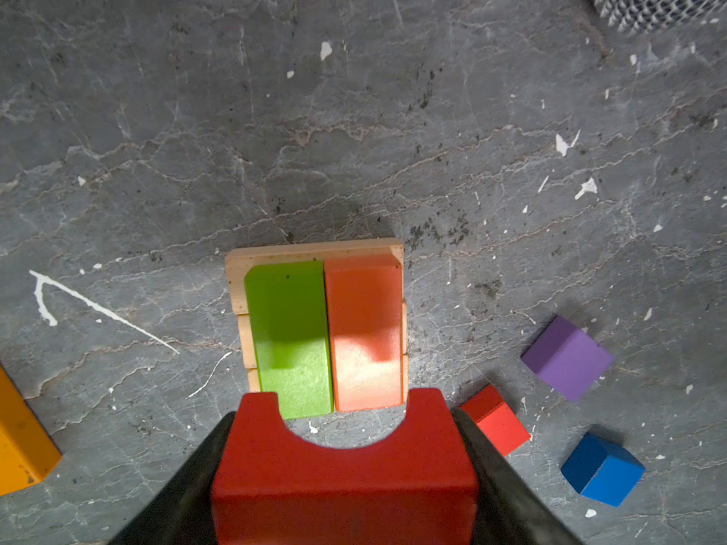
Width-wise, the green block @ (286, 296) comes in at 1 inch.
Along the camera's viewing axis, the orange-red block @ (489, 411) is 6 inches out.
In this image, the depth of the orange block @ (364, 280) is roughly 5 inches.
